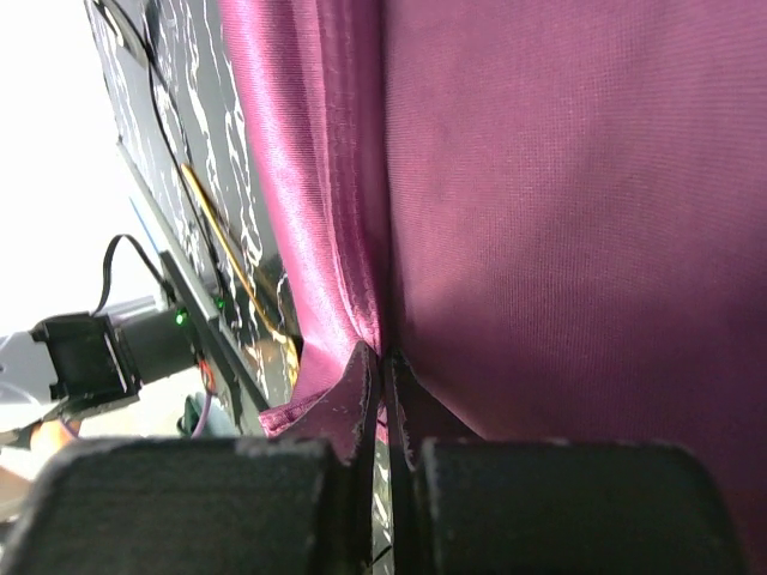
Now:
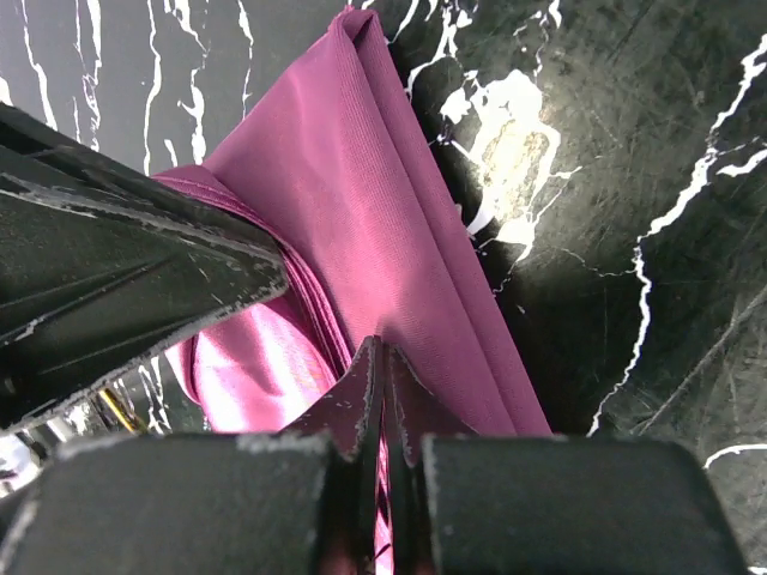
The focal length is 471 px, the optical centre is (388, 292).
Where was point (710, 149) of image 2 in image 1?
out of view
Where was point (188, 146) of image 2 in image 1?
out of view
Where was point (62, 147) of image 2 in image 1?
moved
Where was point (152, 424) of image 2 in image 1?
[244, 234]
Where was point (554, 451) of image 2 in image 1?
on the gripper
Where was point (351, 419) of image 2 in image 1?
on the gripper
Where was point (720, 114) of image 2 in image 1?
out of view
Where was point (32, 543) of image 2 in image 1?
on the gripper
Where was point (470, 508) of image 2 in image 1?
on the gripper
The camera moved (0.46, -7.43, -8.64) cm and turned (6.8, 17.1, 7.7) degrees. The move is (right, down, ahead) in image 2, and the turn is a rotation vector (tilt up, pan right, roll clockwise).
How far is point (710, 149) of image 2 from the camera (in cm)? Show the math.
In image 1: out of view, so can't triangulate
Depth ≈ 8.8 cm
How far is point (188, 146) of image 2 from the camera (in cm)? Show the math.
In image 1: out of view, so can't triangulate
Depth ≈ 18.2 cm
